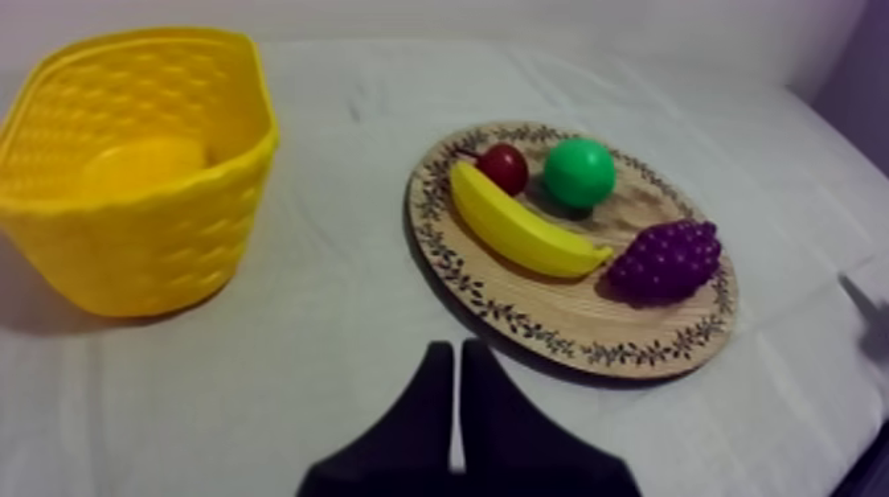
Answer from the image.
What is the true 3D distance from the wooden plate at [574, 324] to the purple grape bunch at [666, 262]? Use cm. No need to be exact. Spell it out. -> Nine centimetres.
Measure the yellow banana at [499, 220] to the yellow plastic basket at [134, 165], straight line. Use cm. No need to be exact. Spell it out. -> Thirty-two centimetres.
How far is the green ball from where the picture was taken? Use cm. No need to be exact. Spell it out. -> Forty-four centimetres.
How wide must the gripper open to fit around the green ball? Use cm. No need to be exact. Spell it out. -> Six centimetres.
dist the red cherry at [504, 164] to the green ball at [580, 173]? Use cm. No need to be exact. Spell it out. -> Seven centimetres.
